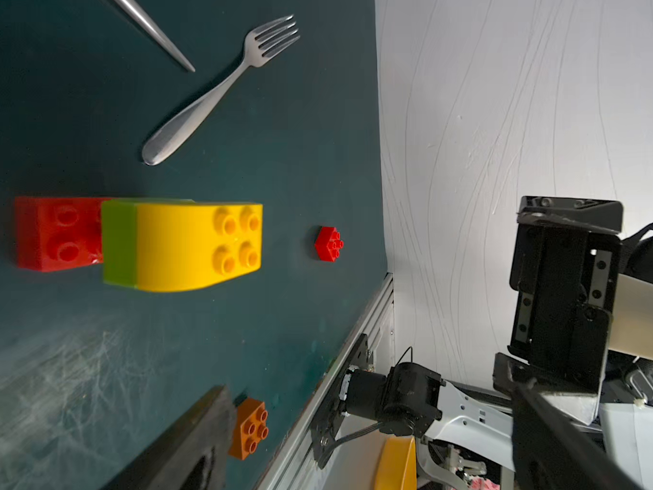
Give me the range from the camera to the point at (336, 273). (Unit: m) Leave out the unit.
Answer:
0.493
Please tell me whether the point at (454, 170) or the point at (38, 143) is farther from the camera.
Answer:
point at (454, 170)
what is distance of the point at (445, 330) to the camera
(Unit: m) Leave out the unit.
Answer:
0.743
